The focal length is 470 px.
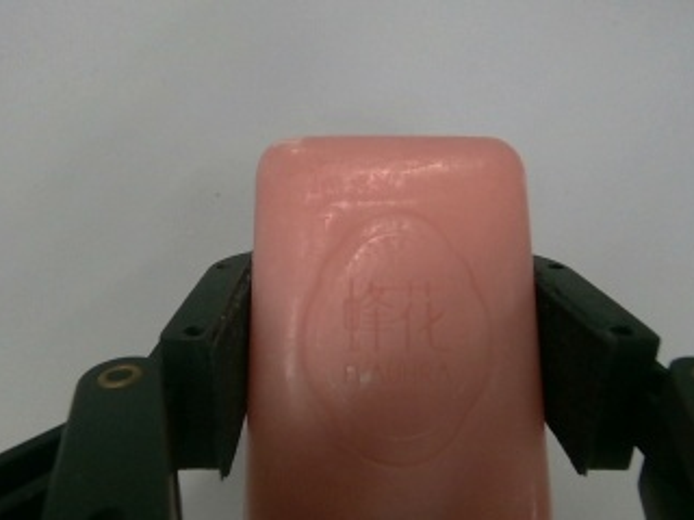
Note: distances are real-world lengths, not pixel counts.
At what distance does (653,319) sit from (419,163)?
0.095 m

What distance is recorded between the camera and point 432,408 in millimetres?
79

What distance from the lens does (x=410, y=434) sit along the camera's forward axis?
7.9 centimetres

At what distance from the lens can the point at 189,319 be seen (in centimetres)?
7.3

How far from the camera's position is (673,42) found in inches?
6.21

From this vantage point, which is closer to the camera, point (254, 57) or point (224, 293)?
point (224, 293)

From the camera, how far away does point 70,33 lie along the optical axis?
5.96 inches

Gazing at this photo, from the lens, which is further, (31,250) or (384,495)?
(31,250)

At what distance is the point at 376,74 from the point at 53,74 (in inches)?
4.09

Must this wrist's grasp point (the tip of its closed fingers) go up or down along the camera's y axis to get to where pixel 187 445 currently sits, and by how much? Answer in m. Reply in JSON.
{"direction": "down", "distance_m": 0.021}

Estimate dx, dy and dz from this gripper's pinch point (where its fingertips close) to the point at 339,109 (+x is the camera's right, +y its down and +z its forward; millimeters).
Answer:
(-9, -55, 34)

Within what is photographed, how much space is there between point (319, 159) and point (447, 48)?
9.5 centimetres

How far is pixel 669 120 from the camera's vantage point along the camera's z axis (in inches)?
5.92

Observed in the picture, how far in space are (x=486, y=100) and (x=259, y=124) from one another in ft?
0.237

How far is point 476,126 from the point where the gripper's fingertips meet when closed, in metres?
0.069

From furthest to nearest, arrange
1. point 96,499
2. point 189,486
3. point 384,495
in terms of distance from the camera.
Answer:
point 189,486
point 384,495
point 96,499

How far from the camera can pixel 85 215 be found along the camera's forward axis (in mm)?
136

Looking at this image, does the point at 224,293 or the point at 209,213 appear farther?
the point at 209,213

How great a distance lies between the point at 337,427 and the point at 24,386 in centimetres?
9.7

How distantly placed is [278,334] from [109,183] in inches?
3.57

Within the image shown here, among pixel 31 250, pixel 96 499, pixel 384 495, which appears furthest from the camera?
pixel 31 250

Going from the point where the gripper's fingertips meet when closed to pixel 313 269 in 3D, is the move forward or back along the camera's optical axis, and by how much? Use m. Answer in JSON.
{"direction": "back", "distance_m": 0.033}

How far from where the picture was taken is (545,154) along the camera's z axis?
5.75 inches

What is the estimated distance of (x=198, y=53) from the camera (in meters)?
0.151

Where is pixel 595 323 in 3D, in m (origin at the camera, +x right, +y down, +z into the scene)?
(0.038, 0.010, 0.073)

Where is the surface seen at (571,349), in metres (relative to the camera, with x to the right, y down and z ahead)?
(0.037, 0.015, 0.077)

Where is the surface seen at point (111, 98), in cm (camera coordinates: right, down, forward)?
(-7.5, -5.1, 14.6)
